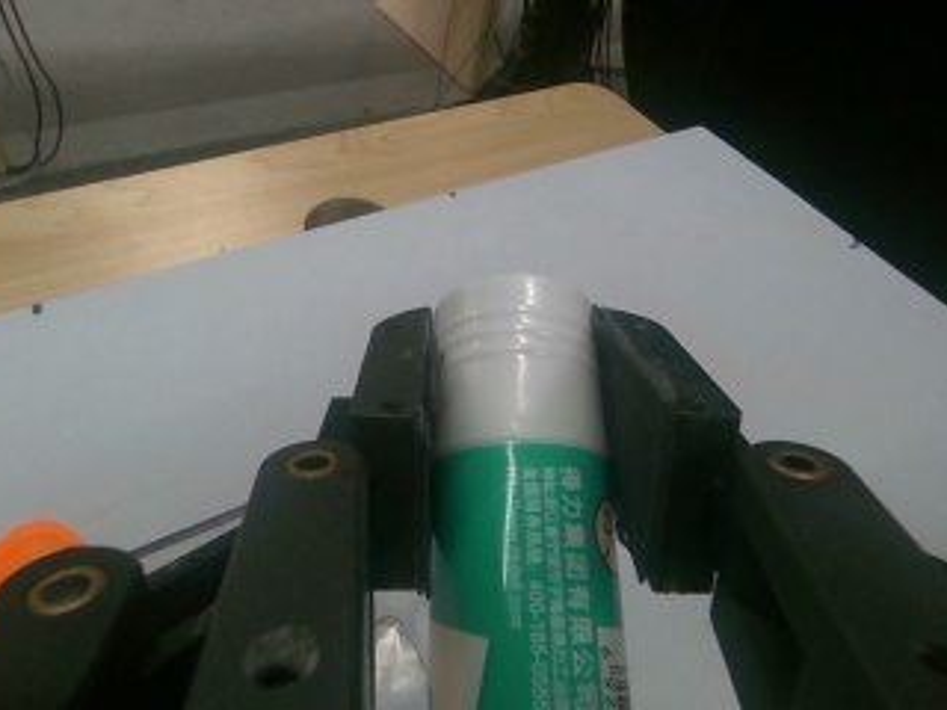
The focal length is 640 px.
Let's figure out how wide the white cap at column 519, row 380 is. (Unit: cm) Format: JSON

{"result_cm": 2.3}

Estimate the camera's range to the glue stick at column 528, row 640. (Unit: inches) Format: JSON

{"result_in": 3.0}

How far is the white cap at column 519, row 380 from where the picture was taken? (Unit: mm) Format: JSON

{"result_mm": 93}

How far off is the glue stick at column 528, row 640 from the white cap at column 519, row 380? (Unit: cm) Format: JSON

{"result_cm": 3.5}

